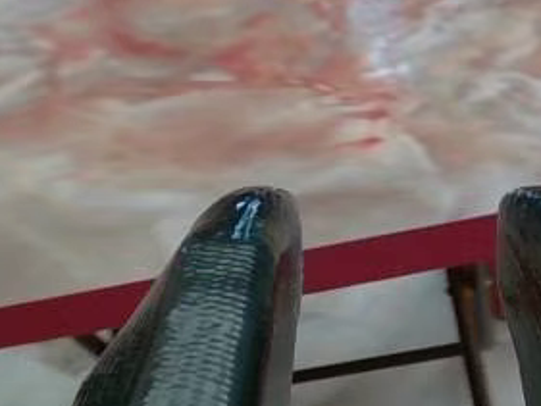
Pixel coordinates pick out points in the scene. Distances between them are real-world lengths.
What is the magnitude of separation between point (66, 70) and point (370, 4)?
194mm

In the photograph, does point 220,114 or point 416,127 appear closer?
point 416,127

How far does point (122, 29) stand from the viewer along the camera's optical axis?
54.7 cm

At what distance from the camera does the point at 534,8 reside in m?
0.392

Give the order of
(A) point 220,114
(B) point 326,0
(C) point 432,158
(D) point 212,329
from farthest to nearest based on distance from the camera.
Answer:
(B) point 326,0 > (A) point 220,114 > (C) point 432,158 > (D) point 212,329

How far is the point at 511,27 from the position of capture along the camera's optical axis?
14.83 inches

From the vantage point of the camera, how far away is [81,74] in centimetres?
48.8

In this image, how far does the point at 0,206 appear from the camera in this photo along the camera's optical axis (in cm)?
35.4

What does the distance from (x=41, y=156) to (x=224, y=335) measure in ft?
1.135

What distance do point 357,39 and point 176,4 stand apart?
20.3 centimetres

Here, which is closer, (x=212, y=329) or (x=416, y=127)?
(x=212, y=329)

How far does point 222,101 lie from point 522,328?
0.312m

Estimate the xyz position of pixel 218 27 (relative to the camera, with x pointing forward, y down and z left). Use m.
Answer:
(0.496, -0.112, 0.032)

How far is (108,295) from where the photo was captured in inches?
10.95

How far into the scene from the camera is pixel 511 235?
0.094 m

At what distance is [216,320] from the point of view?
0.215 feet

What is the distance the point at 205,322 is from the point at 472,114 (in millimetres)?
265

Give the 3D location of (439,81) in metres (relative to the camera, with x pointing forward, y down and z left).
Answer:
(0.345, -0.055, -0.076)

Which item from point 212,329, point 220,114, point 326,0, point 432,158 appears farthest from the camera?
point 326,0

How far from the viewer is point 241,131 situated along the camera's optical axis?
355 millimetres

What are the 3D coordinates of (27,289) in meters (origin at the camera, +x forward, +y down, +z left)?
(0.289, 0.030, 0.085)

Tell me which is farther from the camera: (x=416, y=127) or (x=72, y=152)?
(x=72, y=152)
